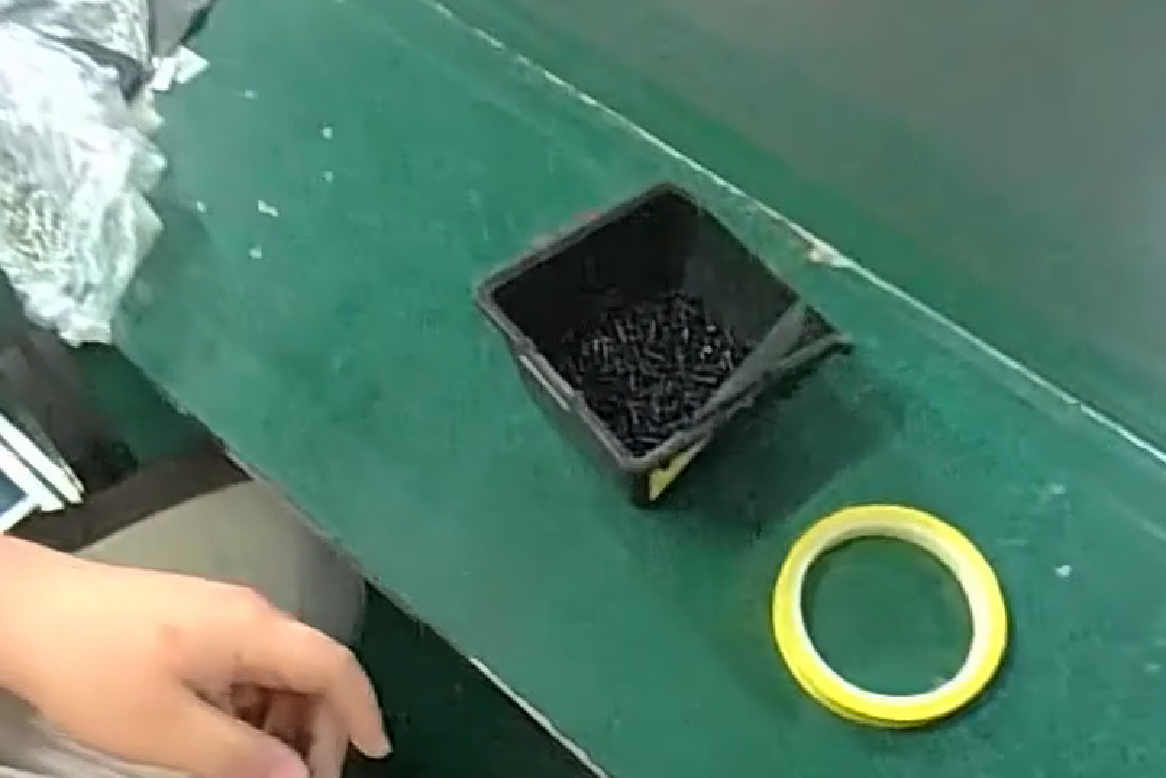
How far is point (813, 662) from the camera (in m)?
0.461
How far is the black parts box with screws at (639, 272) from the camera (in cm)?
50.9
